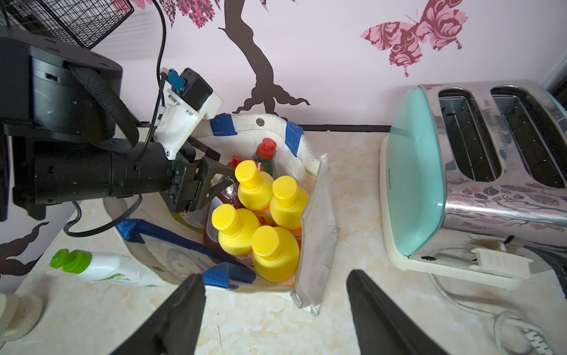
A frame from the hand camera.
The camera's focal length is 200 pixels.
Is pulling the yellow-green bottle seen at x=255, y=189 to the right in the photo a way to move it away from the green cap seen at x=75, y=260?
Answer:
yes
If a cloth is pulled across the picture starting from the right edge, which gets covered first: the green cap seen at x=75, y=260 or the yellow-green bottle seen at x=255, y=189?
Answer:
the yellow-green bottle
